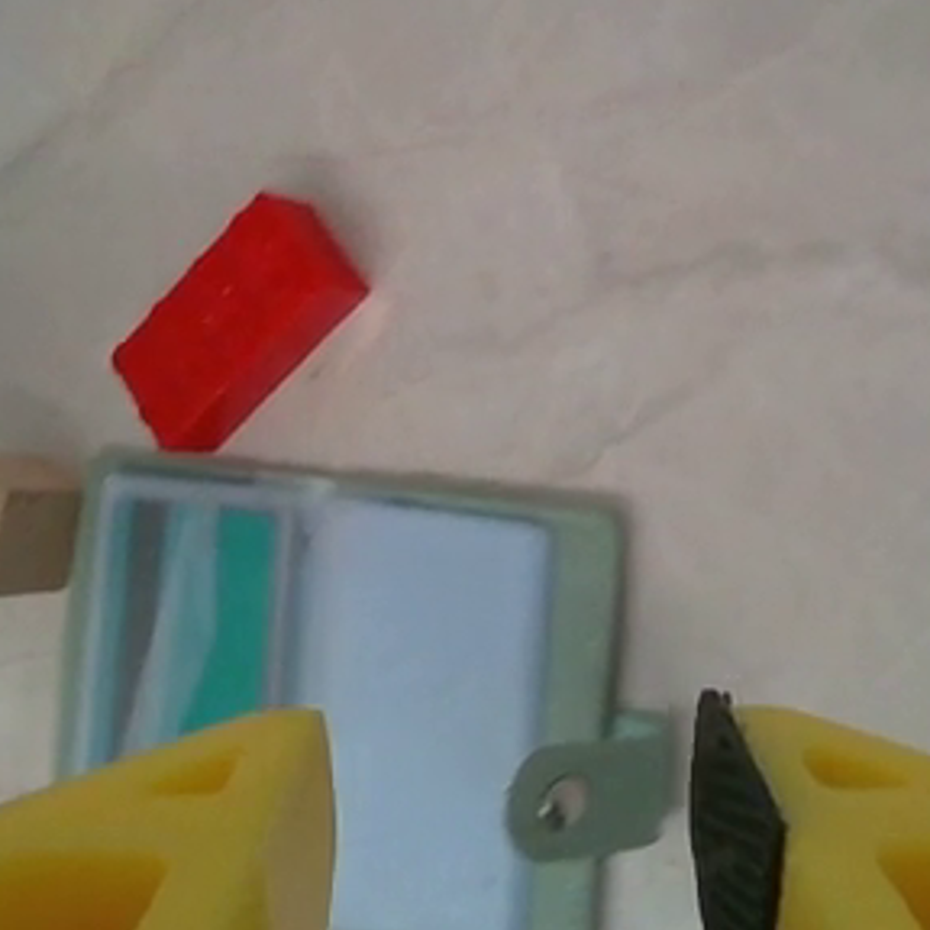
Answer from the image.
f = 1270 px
Okay, and how long is the red block (mm)? No need to be exact. Say it as you would aloud. -> Sixty-eight millimetres
Measure the straight-line distance from the small wooden cube @ (1, 508) to the red block @ (266, 292). Report lengths in mm. No need to be exact. Say it as you would aloud. -> Ninety-three millimetres
I'm curious how wide the red block is. Report lengths in mm. No need to be exact. Say it as you would aloud. -> Thirty-five millimetres
Tell me the distance between the camera and the small wooden cube. Report lengths in mm. No need to be exact. Say it as you would aloud. -> Three hundred twenty-three millimetres
